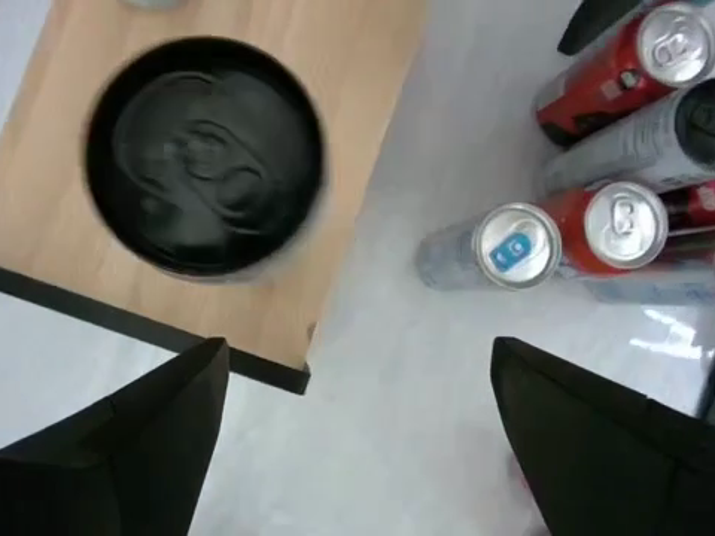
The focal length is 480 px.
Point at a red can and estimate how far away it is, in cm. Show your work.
Location: (609, 218)
Opposite edges: (596, 189), (623, 271)
Size in pixels = sqrt((623 - 596)^2 + (271 - 189)^2) = 86 px
Physical size ≈ 5.4 cm
Distance from the camera = focal length * physical size / size in pixels = 480 * 5.4 / 86 = 30.1 cm
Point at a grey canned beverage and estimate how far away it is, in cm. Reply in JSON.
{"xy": [691, 139], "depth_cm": 26.9}
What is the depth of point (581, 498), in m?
0.07
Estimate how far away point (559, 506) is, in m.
0.08
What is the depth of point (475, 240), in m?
0.29
